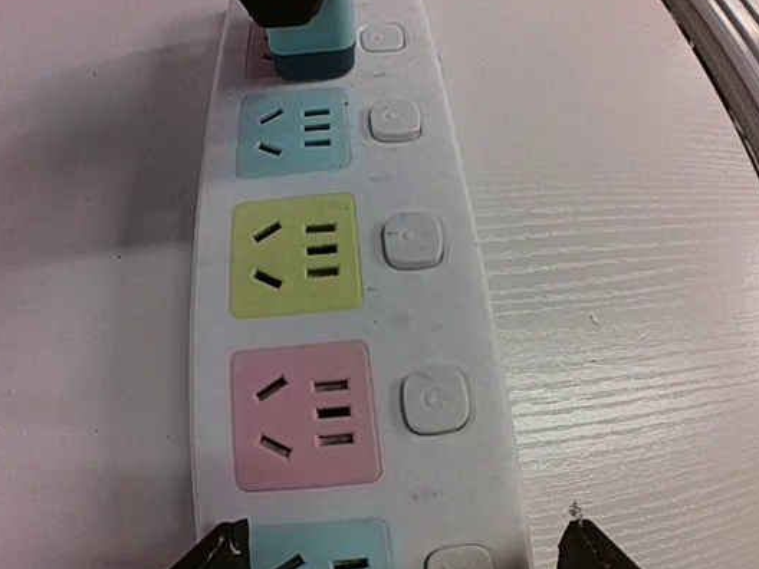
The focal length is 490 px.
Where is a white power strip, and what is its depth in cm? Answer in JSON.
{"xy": [354, 424], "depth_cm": 10.9}
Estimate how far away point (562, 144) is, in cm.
18.0
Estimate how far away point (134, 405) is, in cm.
13.5
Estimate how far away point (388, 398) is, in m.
0.112
